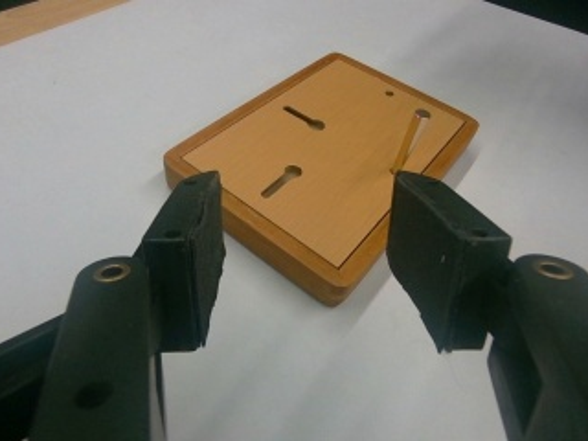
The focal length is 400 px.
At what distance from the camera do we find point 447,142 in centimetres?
25.6

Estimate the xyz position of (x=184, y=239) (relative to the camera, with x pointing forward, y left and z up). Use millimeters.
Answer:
(76, 21, -4)

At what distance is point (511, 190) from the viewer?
0.27 metres

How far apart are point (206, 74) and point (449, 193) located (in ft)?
0.84

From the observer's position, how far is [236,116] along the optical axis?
0.813 ft

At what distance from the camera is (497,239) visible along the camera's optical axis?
76 mm

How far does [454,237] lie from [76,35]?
1.148 feet

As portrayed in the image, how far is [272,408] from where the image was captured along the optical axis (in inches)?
6.50

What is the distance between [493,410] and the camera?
17.6 cm

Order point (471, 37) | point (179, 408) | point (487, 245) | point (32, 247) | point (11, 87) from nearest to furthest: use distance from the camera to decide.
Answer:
1. point (487, 245)
2. point (179, 408)
3. point (32, 247)
4. point (11, 87)
5. point (471, 37)

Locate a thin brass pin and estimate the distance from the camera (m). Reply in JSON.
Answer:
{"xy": [405, 142], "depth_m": 0.233}

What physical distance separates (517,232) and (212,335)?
0.19m

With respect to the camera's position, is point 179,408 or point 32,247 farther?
point 32,247

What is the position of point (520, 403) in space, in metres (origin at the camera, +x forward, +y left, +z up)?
(0.067, -0.038, -0.030)

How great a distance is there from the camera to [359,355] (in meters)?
0.18

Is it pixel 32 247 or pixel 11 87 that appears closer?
pixel 32 247

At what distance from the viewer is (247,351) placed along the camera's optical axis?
17.9 cm
